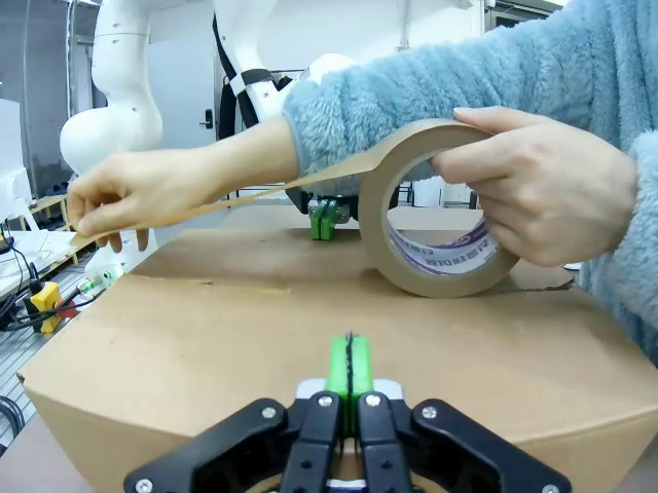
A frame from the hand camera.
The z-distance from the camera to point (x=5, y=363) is 0.53 meters.
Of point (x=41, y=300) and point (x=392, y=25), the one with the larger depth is point (x=392, y=25).
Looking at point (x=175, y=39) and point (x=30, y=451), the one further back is point (x=175, y=39).
